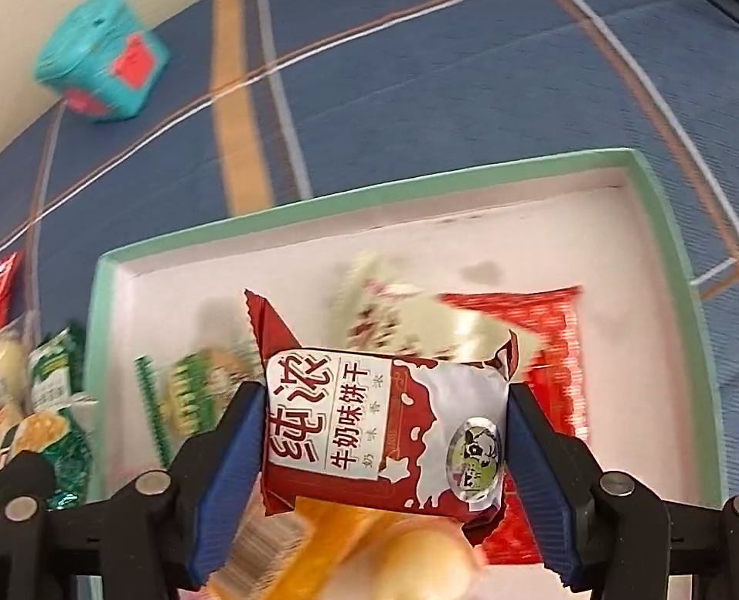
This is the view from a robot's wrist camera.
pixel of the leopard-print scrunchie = No leopard-print scrunchie in view.
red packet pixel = (381,437)
